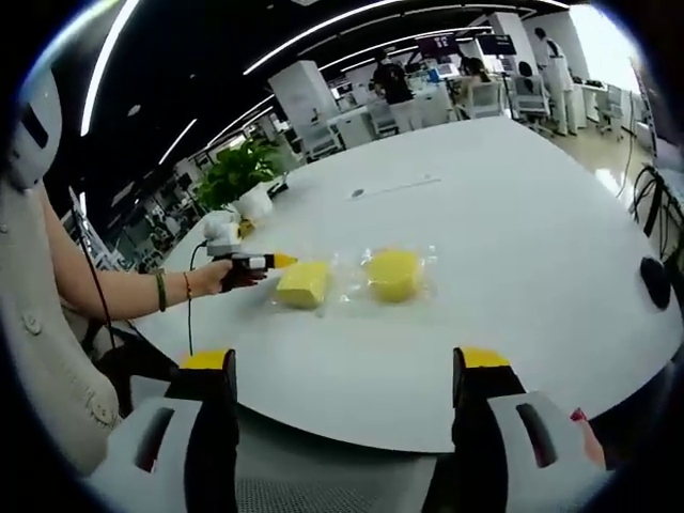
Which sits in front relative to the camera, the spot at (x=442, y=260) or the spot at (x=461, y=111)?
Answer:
the spot at (x=442, y=260)
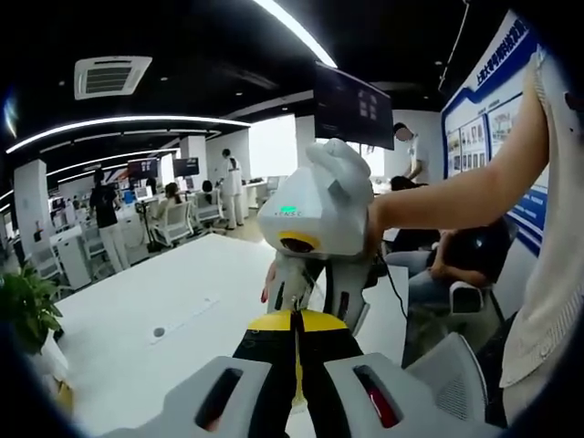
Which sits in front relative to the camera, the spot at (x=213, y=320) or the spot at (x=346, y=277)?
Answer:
the spot at (x=346, y=277)
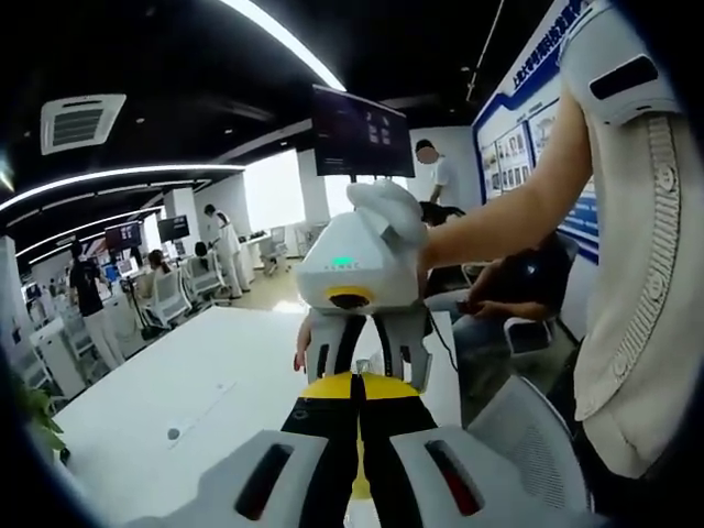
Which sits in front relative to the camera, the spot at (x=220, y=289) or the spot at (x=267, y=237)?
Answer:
the spot at (x=220, y=289)
